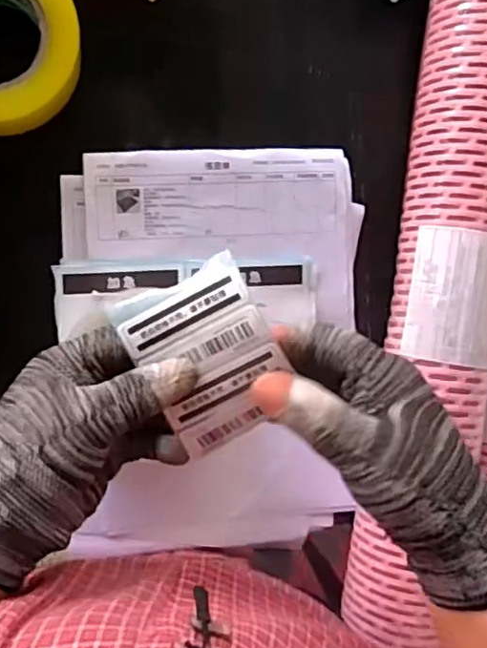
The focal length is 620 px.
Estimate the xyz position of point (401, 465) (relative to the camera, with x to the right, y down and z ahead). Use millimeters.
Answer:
(71, 63, 292)

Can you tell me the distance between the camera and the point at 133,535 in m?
0.505

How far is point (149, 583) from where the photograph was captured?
0.324 metres

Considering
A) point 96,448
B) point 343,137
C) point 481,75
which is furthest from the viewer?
point 343,137

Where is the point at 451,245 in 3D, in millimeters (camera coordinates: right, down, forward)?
(153, -59, 466)

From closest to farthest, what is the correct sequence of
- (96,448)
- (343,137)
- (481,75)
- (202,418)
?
(96,448) → (202,418) → (481,75) → (343,137)

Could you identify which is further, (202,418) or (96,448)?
(202,418)

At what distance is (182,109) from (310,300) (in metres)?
0.187

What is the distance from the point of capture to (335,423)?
0.967ft

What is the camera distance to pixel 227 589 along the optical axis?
355 mm

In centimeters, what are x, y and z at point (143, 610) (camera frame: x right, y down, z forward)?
(-4.7, 13.2, 29.6)

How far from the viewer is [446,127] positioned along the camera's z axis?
0.478 meters

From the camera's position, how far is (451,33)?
1.583ft

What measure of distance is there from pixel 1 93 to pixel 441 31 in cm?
34.2

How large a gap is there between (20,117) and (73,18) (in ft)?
0.264

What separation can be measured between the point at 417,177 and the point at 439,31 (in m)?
0.119

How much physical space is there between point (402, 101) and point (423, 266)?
0.488ft

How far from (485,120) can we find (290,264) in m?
0.180

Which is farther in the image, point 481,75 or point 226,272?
point 481,75

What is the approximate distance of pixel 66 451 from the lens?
28.2 cm

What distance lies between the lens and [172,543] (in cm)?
50.8

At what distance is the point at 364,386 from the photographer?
31.6 centimetres

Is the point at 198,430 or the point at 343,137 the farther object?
the point at 343,137
